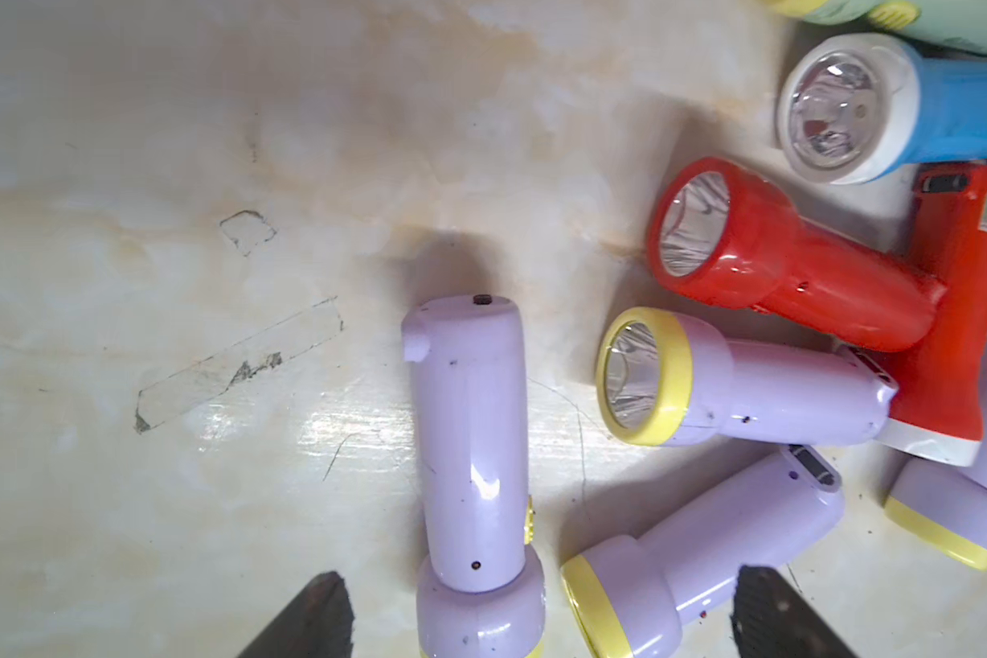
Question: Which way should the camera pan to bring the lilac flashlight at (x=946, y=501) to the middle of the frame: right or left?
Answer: Right.

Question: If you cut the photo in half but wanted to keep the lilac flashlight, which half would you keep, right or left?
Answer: Right.

